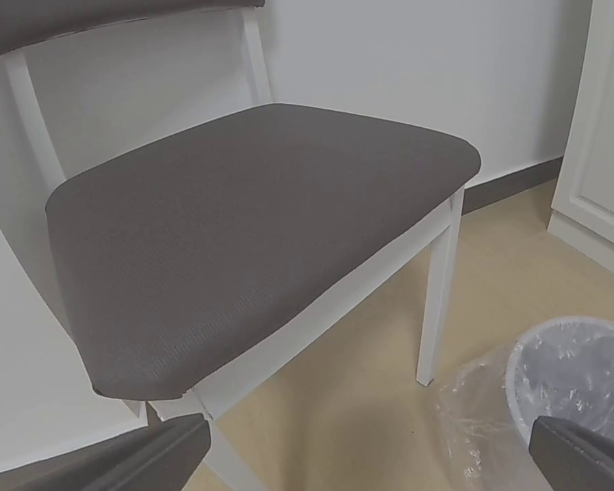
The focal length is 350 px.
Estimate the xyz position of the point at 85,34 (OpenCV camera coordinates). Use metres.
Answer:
(-0.332, -0.301, 0.434)

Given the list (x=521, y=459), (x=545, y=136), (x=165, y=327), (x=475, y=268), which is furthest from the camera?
(x=545, y=136)

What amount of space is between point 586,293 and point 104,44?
108.0 cm

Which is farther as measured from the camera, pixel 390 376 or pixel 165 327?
pixel 390 376

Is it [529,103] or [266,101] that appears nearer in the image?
[266,101]

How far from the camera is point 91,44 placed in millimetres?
447

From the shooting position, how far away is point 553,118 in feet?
3.214

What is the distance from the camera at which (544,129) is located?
3.244 feet

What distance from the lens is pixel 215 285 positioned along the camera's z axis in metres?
0.203

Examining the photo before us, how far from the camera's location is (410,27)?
2.110 feet

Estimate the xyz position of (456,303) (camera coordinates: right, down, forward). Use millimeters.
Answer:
(330, 131, 733)

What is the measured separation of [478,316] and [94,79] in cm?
82.9

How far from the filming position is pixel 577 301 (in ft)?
2.186

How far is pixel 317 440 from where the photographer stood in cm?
53.0

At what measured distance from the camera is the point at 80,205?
32.7 cm

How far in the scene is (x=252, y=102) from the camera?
570 mm

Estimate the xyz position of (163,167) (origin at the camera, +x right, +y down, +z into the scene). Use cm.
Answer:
(-15.5, -8.2, 36.8)

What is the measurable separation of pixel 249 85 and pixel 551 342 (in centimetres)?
58.0

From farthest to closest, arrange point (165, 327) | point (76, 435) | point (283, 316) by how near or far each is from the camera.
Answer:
point (76, 435), point (283, 316), point (165, 327)

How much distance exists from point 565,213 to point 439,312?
0.629m

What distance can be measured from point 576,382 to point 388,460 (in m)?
0.301

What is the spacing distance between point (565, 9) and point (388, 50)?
675mm

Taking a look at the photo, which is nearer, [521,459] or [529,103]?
[521,459]
